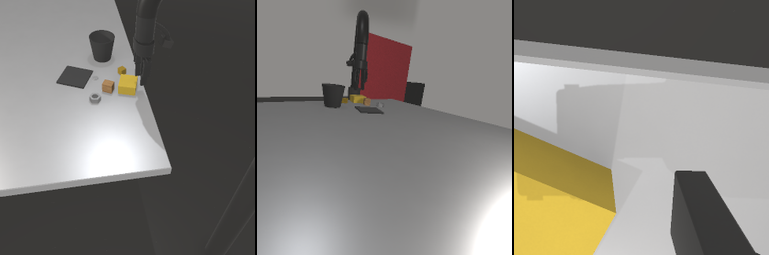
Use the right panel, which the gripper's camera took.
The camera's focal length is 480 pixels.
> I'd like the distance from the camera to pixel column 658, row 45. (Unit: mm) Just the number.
984
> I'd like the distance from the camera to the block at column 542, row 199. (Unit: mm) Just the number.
152
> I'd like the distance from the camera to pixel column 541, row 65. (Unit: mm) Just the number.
169
